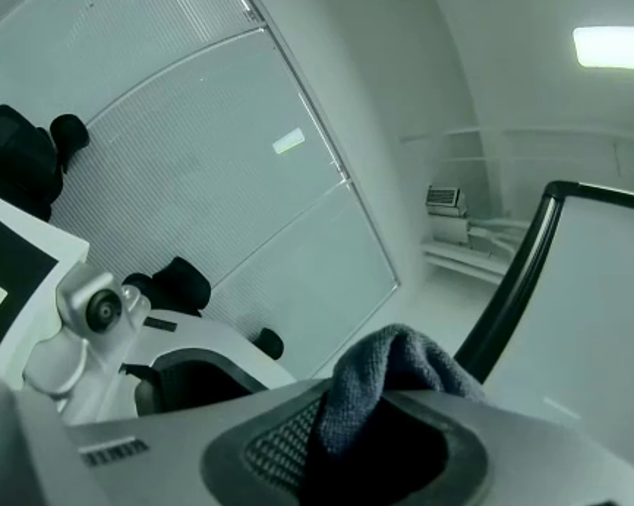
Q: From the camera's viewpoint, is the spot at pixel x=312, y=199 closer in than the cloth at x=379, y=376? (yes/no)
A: No
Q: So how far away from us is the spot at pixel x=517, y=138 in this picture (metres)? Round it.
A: 1.3 metres
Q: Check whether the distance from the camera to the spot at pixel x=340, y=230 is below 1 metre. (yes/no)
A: No
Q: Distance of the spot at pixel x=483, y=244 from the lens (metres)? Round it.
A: 1.6 metres
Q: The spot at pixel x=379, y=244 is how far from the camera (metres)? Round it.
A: 1.8 metres
